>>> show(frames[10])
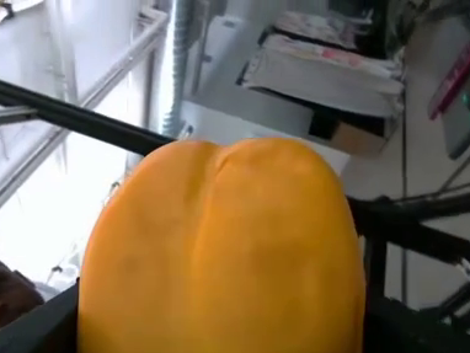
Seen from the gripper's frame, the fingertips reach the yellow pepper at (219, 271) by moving 0.3 centimetres to the left, 1.8 centimetres up and 2.3 centimetres back.
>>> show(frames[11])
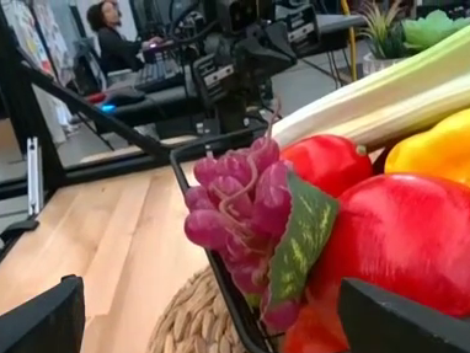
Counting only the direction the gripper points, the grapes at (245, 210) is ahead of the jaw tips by 7.3 centimetres.
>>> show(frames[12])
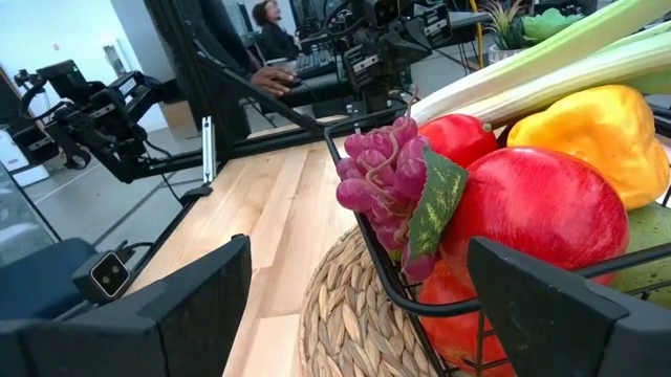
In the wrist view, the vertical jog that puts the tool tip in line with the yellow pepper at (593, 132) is 2.1 centimetres up.
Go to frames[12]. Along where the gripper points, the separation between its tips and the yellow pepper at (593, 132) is 8.6 centimetres.
